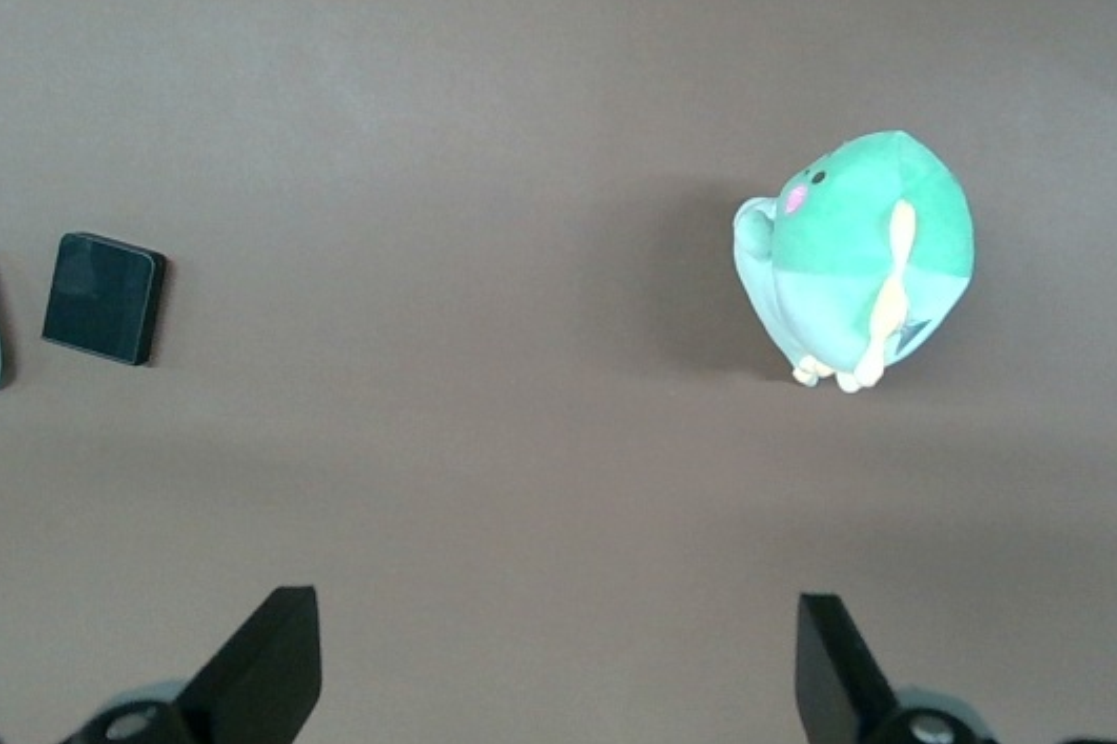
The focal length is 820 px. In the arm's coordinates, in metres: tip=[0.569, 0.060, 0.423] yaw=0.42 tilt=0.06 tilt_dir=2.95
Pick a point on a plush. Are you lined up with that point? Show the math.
Plush: at (855, 261)
Where the gripper would land: (628, 350)
Gap right in the picture ≈ 0.118 m
Gap up in the picture ≈ 0.065 m
Picture right, in the arm's axes = (cos(yaw), sin(yaw)) = (cos(0.42), sin(0.42)) = (0.913, 0.408)
Picture up, in the arm's axes = (-sin(yaw), cos(yaw)) = (-0.408, 0.913)
Move = gap right · picture right + gap up · picture up = 0.118 · (0.913, 0.408) + 0.065 · (-0.408, 0.913) = (0.081, 0.107) m
New position = tip + move = (0.569, 0.060) + (0.081, 0.107) = (0.650, 0.167) m
Length of the move = √(0.081² + 0.107²) = 0.134 m
Lined up (within 0.02 m)? 0.134 ≥ 0.02, so no
